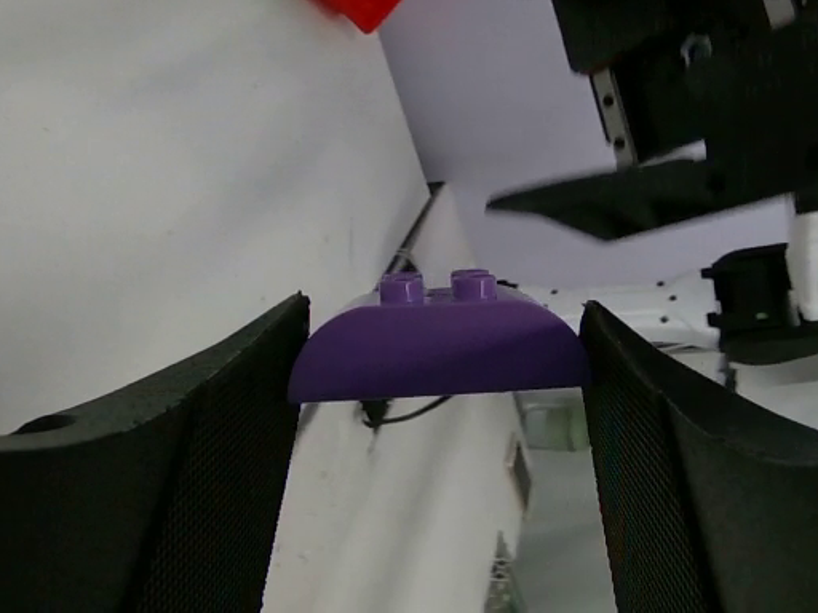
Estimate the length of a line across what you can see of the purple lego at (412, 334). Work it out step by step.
Real span ≈ 5.2 cm
Edges: (309, 340), (567, 325)
Apparent span = √((567 − 309)² + (340 − 325)²) = 258 px
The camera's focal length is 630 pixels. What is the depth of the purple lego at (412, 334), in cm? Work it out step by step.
Distance from the camera = focal length × real span ÷ apparent span = 630 × 5.2 ÷ 258 = 12.7 cm
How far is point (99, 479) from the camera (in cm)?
6.4
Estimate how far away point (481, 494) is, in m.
0.925
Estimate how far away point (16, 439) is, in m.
0.066
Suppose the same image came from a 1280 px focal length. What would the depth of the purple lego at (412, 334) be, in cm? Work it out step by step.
Distance from the camera = focal length × real span ÷ apparent span = 1280 × 5.2 ÷ 258 = 25.8 cm
